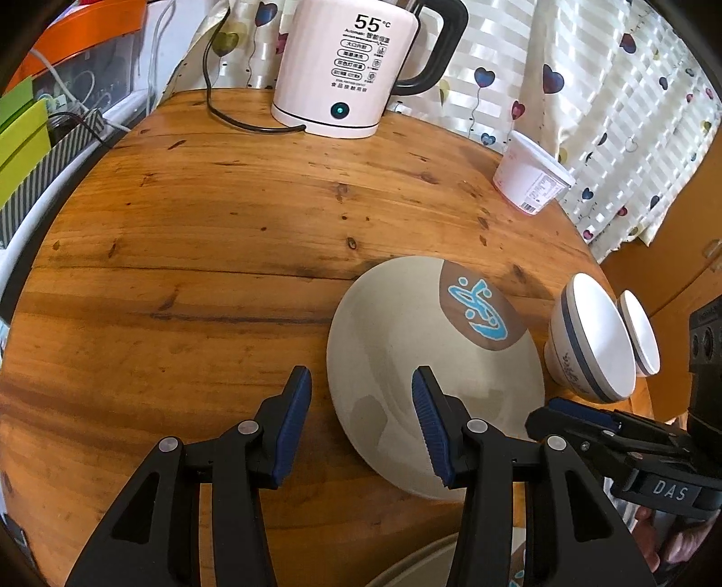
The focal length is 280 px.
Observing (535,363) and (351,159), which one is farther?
(351,159)

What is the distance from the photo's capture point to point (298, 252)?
0.176m

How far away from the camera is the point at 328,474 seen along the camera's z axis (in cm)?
11.4

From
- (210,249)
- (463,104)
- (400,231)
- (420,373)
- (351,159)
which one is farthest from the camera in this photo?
(463,104)

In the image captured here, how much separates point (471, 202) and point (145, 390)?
13.47 inches

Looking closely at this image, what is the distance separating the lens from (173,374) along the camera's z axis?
11.4 cm

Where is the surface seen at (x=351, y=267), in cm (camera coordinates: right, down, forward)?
(-0.5, -2.4, 18.3)

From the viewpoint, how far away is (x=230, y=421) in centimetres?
11.3

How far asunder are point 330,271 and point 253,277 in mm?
49

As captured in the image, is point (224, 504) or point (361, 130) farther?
point (361, 130)

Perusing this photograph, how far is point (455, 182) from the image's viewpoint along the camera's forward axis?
0.306 m

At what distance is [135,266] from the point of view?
0.134 meters

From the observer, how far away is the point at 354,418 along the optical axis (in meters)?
0.118

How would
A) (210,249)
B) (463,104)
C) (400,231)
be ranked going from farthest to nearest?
(463,104), (400,231), (210,249)

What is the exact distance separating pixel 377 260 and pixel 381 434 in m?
0.117

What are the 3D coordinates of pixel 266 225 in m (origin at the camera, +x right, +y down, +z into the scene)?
(-0.064, -0.053, 0.180)

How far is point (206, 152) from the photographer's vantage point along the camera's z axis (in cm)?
20.7

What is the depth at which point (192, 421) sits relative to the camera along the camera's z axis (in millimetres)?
107

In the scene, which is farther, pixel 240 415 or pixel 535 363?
pixel 535 363

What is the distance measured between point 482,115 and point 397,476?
2.082 ft

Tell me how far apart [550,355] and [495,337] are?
60mm

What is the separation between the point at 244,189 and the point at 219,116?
141 millimetres

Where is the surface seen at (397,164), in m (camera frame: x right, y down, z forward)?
(0.044, -0.156, 0.283)
